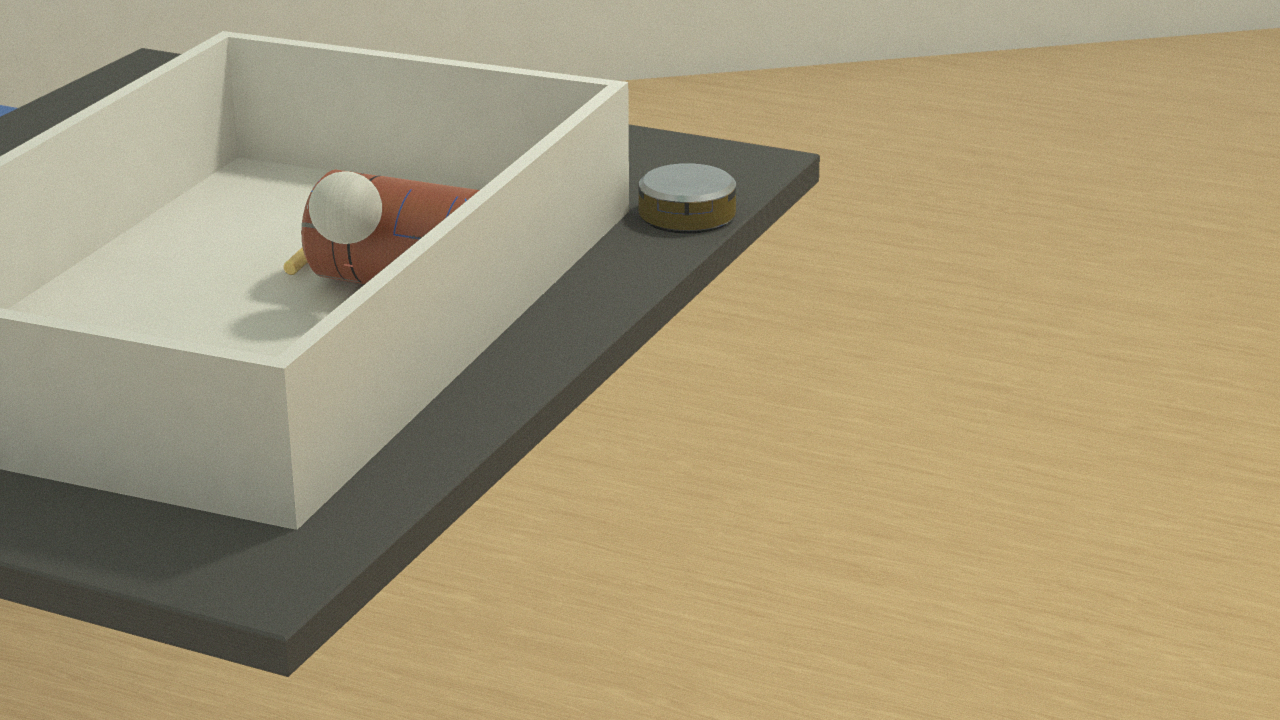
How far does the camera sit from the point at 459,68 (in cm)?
205.5

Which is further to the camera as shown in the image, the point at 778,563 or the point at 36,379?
the point at 778,563

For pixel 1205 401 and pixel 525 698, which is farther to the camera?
pixel 1205 401

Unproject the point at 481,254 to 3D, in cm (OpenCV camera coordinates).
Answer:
(-12.0, -8.0, 177.9)

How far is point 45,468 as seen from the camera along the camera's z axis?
1.626m

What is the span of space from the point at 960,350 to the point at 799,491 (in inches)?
21.43

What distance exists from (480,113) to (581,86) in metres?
0.104

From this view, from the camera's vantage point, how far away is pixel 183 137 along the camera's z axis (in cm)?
208.6

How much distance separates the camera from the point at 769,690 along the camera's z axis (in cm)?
289.1

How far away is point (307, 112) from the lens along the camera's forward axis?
2.133m

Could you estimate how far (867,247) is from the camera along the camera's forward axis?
13.581ft

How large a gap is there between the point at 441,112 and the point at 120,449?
0.590 metres

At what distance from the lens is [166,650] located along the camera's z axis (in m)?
2.978

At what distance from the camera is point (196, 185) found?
211.9 centimetres

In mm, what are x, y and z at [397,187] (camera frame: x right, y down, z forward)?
(-194, -138, 1872)

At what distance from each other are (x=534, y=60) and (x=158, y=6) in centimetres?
77.7

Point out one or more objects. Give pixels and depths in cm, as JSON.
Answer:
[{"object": "can", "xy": [687, 198], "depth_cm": 200.4}]

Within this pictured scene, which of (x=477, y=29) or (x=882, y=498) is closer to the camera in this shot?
(x=882, y=498)
